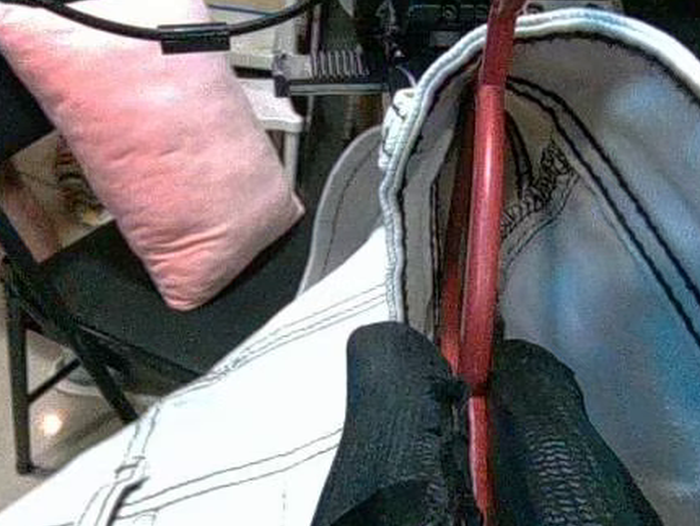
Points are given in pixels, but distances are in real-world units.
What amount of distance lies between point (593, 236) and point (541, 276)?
0.61 inches

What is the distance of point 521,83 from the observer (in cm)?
10.3

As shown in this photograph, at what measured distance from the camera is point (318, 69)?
236 mm

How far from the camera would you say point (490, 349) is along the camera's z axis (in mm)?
87

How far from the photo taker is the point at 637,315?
0.100 meters

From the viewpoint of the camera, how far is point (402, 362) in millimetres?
79

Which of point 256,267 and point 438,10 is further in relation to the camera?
point 256,267

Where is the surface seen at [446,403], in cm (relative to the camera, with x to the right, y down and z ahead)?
(1.1, 1.6, 7.3)

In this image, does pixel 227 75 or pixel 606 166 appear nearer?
pixel 606 166

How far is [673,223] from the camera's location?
0.087 m

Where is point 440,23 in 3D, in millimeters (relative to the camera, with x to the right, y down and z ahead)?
(27, -71, 198)

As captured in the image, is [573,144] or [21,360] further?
[21,360]

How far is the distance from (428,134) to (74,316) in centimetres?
79.6

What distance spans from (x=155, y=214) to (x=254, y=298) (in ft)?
0.534

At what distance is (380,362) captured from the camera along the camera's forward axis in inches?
3.16

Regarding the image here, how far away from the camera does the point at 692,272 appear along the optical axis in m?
0.086

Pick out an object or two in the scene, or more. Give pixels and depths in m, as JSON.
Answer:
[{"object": "pink cushion", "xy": [142, 111], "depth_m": 0.793}]
